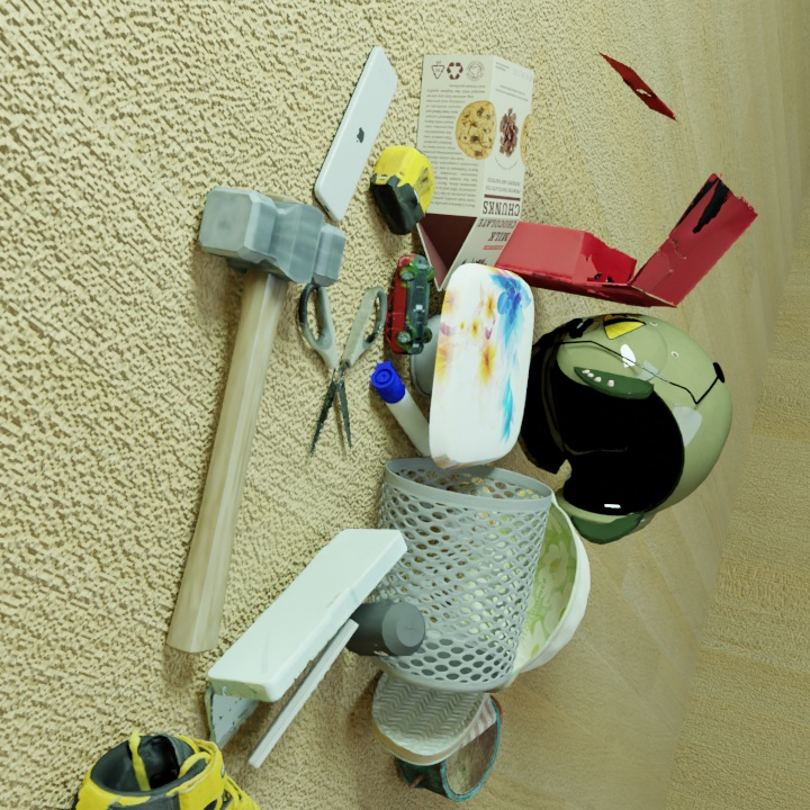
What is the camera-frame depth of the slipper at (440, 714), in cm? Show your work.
Opposite edges: (371, 718), (497, 718)
Real span parallel to the image plane ≈ 13.1 cm
Span in the image = 497 − 371 = 126 px
Focal length ≈ 1030 px
Distance = focal length × real span / span in the image = 1030 × 13.1 / 126 = 107.1 cm
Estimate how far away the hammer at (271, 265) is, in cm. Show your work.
Opposite edges: (248, 190), (210, 650)
Real span parallel to the image plane ≈ 32.3 cm
Span in the image = √((248 − 210)² + (650 − 190)²) = 462 px
Distance = focal length × real span / span in the image = 1030 × 32.3 / 462 = 72.0 cm
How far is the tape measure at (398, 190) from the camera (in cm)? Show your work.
Opposite edges: (402, 145), (402, 235)
Real span parallel to the image plane ≈ 7.7 cm
Span in the image = 235 − 145 = 90 px
Distance = focal length × real span / span in the image = 1030 × 7.7 / 90 = 88.1 cm
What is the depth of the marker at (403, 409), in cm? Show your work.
Opposite edges: (374, 368), (430, 453)
Real span parallel to the image plane ≈ 9.6 cm
Span in the image = √((430 − 374)² + (453 − 368)²) = 102 px
Distance = focal length × real span / span in the image = 1030 × 9.6 / 102 = 96.9 cm
